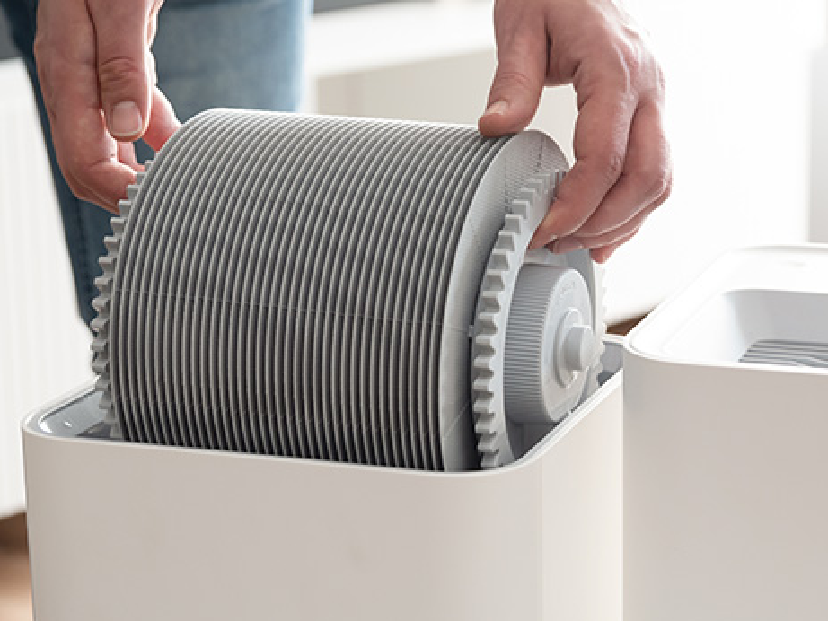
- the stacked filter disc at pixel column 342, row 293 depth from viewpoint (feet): 4.4
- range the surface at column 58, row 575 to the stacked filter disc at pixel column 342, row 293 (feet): 0.7
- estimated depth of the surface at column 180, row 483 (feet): 4.4
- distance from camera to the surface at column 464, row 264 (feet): 4.3
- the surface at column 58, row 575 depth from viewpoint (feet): 4.5
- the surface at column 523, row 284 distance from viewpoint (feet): 4.5
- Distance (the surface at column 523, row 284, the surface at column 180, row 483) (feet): 0.6
